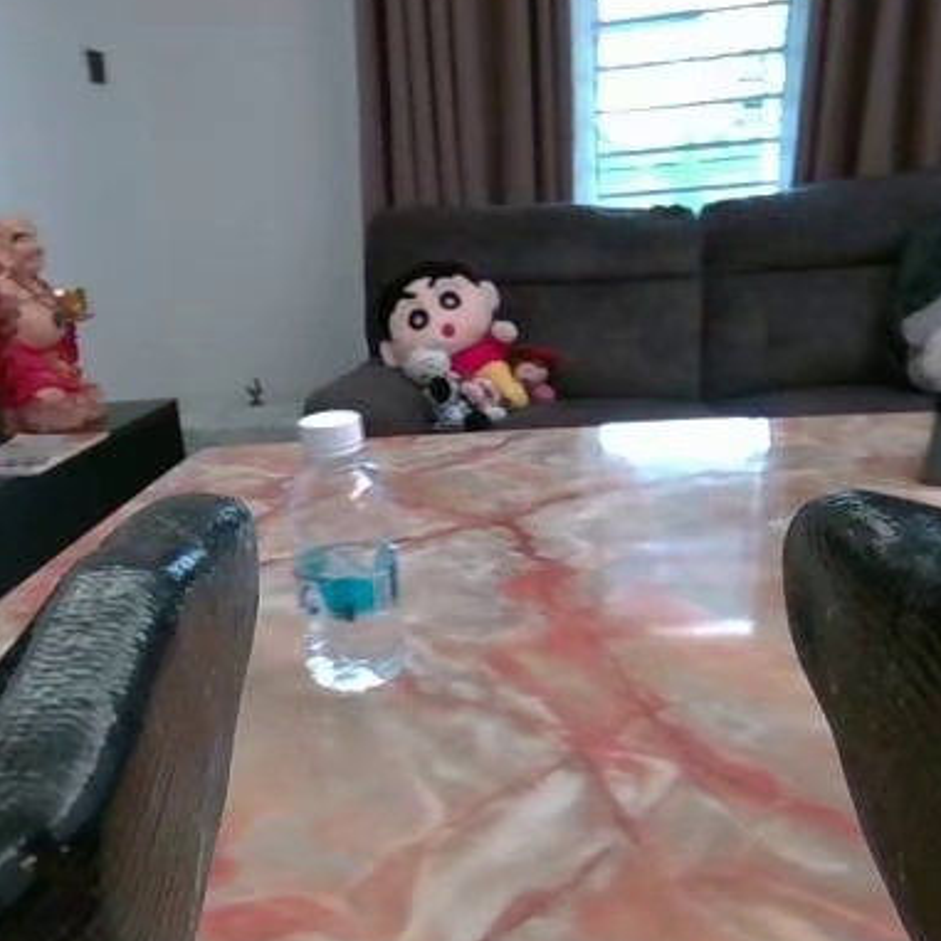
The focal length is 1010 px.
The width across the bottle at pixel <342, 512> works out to 4.9 cm.
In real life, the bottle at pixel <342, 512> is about 13.9 cm long.
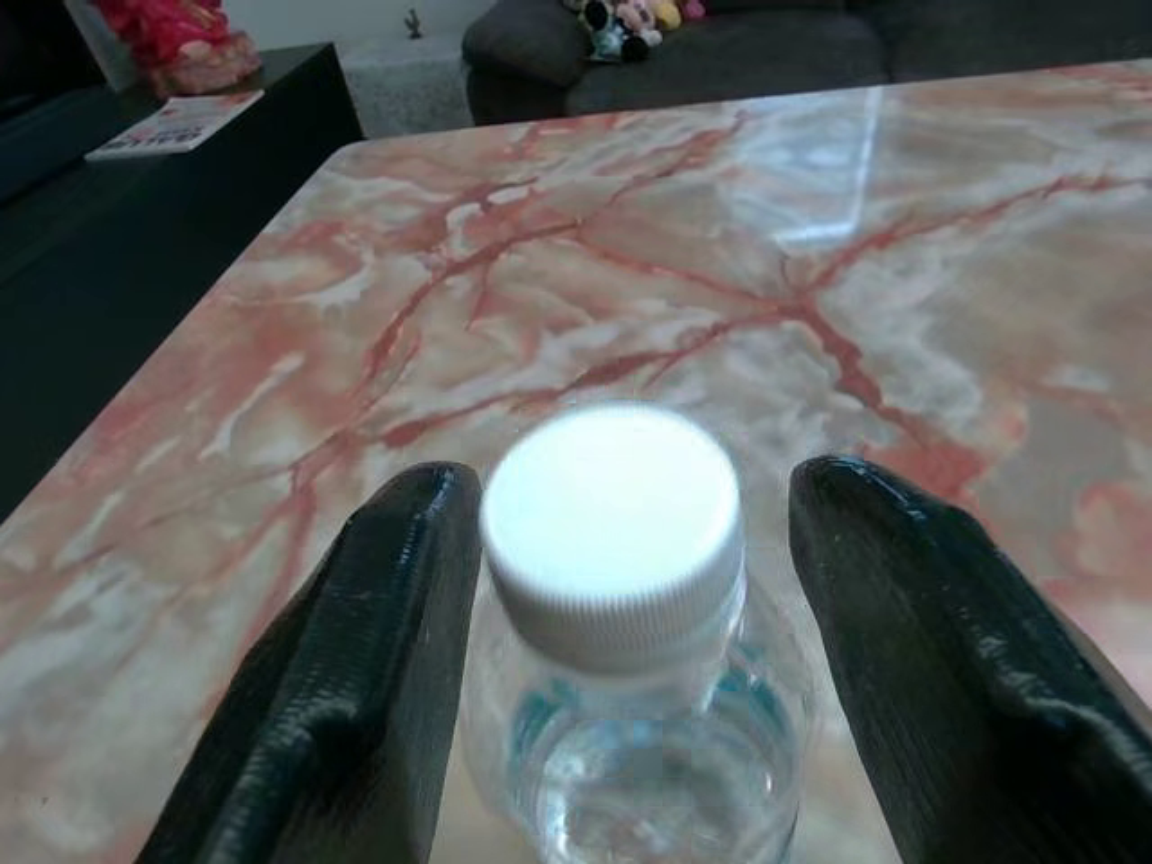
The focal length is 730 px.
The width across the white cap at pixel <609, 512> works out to 2.9 cm.
